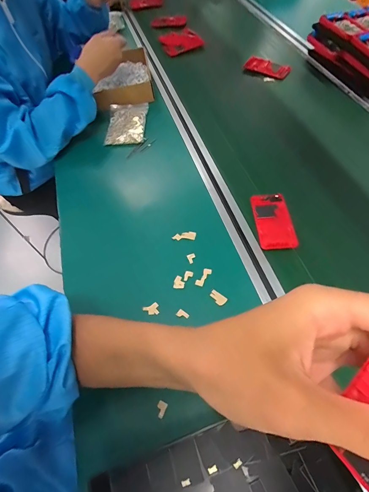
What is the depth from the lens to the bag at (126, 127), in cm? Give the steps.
Opposite edges: (104, 145), (148, 104)
Real span parallel to the image plane ≈ 14.7 cm
Span in the image = sqrt((148 - 104)^2 + (145 - 104)^2) = 60 px
Focal length ≈ 270 px
Depth = focal length * real span / span in the image = 270 * 14.7 / 60 = 66.2 cm
